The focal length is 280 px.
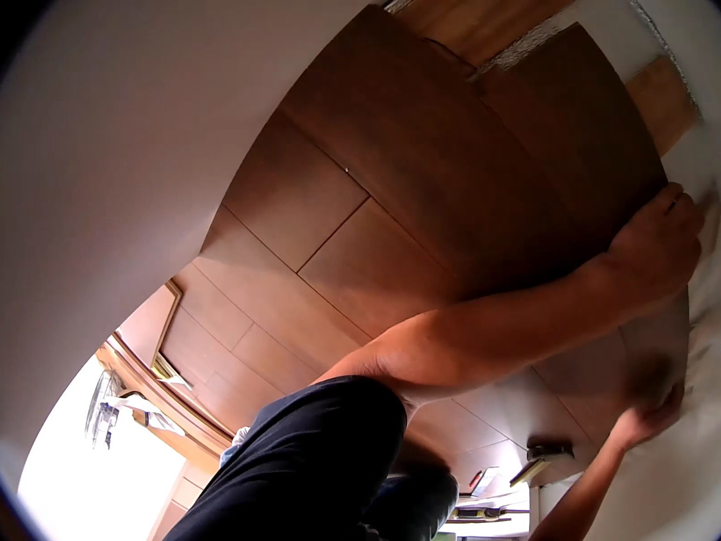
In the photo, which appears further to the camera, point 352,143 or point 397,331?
point 397,331

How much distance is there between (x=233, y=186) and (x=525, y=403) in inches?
18.36

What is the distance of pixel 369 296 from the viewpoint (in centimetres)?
28.8

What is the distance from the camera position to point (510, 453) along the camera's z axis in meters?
0.422

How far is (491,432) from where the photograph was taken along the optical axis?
375 mm

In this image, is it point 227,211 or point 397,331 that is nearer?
point 397,331

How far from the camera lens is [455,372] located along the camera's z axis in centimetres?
20.5

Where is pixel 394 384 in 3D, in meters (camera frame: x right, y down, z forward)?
(0.027, 0.096, 0.222)

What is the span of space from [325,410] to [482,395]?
9.53 inches

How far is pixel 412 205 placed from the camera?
225mm

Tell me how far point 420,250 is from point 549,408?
1.101 feet

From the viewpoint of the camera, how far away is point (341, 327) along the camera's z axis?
1.049ft

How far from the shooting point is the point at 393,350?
0.231 m

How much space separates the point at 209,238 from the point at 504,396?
17.25 inches

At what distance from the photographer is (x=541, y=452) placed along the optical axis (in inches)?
14.80

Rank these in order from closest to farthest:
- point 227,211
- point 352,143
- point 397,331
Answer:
point 352,143, point 397,331, point 227,211

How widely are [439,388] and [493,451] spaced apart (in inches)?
15.02

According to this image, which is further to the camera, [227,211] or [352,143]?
[227,211]

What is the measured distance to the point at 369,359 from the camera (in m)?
0.233

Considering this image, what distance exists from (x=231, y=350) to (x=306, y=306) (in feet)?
0.704

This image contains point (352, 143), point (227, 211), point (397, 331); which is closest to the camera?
point (352, 143)

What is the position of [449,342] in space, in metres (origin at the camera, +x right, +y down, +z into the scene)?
(0.071, 0.058, 0.212)

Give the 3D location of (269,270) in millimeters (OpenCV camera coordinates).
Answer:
(-103, -1, 305)
